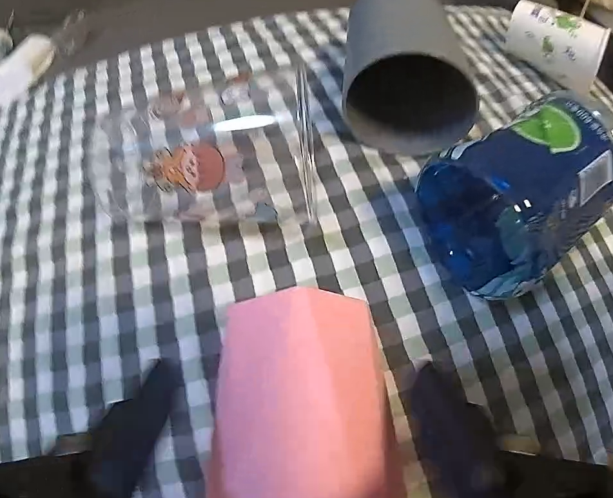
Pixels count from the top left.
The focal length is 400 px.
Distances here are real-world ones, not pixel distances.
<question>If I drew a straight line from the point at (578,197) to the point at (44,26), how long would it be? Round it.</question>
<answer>43 inches</answer>
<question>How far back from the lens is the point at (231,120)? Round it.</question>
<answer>6 inches</answer>
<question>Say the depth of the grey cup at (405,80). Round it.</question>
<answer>9 inches</answer>
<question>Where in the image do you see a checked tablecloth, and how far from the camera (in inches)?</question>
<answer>(64,286), 7 inches</answer>
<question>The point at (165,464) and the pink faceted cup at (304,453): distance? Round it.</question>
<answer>3 inches</answer>
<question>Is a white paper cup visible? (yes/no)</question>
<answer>yes</answer>
